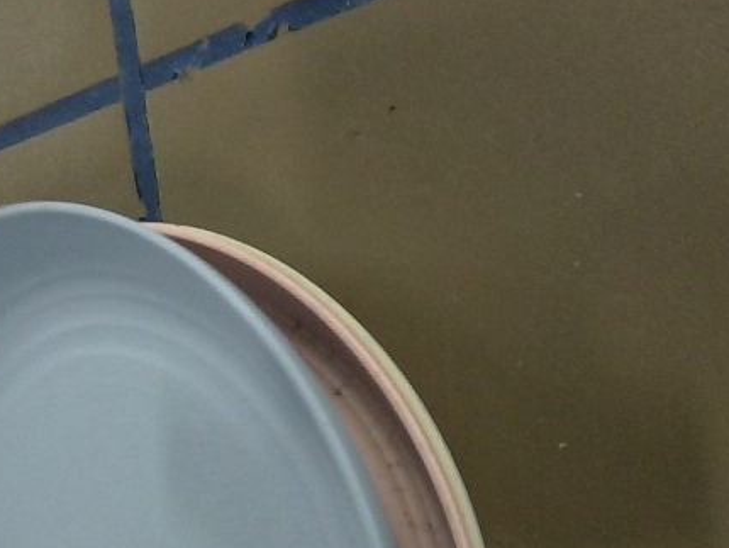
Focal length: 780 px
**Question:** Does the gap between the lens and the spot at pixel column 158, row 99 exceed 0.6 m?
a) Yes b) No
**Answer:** b) No

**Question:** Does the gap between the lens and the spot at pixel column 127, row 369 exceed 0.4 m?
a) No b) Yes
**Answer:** a) No

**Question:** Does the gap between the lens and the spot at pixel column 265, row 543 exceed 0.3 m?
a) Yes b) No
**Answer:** b) No

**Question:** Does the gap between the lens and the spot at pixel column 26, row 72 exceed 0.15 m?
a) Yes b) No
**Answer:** a) Yes

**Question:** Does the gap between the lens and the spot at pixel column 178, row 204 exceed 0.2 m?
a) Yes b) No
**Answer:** a) Yes

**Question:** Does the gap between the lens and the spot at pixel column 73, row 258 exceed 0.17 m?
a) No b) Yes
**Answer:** b) Yes

